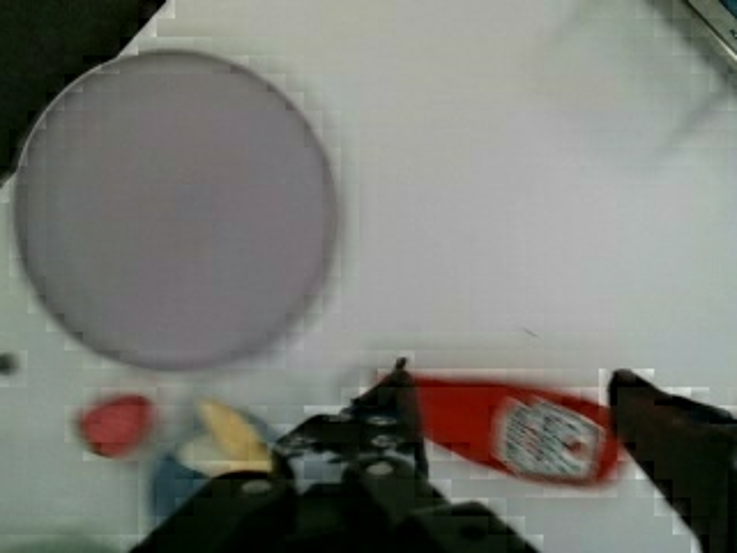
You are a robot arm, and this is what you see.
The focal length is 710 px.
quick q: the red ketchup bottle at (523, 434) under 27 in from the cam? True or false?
true
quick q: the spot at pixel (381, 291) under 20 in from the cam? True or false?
true
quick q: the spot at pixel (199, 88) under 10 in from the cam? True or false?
false
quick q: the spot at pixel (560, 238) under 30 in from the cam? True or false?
true
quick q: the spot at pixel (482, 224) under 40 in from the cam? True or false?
true
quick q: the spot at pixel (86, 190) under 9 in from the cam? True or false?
false
